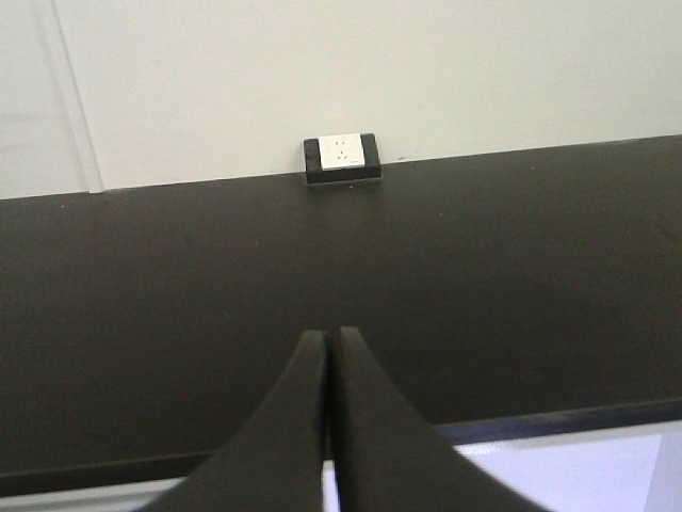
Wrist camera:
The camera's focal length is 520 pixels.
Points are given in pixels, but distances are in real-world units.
range pixel (292, 306) to pixel (448, 230) = 28.4 cm
pixel (610, 368) distance from lens = 47.4 cm
depth to pixel (370, 84) = 105.2 cm
depth to pixel (278, 352) = 53.6 cm
pixel (515, 136) camera depth = 111.1 cm
